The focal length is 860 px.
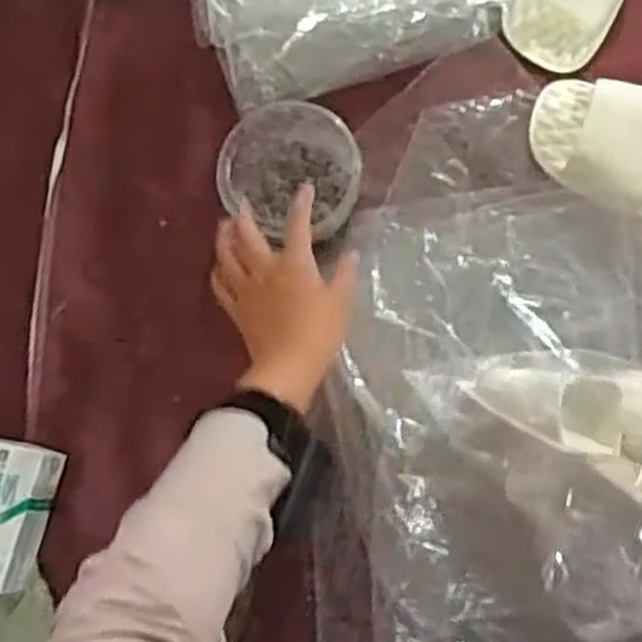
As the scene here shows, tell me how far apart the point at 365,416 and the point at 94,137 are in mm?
349

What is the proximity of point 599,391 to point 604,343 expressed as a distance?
73 mm

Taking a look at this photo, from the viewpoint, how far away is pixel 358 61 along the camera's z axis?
0.751m

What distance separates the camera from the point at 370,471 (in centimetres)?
69.5

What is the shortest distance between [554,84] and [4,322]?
532 mm

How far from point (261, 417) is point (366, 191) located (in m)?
0.303

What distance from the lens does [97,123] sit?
791 mm

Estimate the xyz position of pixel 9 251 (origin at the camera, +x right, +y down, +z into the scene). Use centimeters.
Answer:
(-28.1, -6.6, 82.5)

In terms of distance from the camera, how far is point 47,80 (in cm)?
85.1

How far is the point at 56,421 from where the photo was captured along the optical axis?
0.749 m

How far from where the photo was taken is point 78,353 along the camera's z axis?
29.73 inches

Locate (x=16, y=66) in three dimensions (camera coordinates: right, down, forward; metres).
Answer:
(-0.288, -0.246, 0.849)

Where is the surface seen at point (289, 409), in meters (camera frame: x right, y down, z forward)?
(-0.017, 0.054, 0.551)

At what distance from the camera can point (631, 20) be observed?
727 millimetres

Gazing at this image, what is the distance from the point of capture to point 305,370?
0.573 metres

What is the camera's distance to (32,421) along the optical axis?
0.751 m
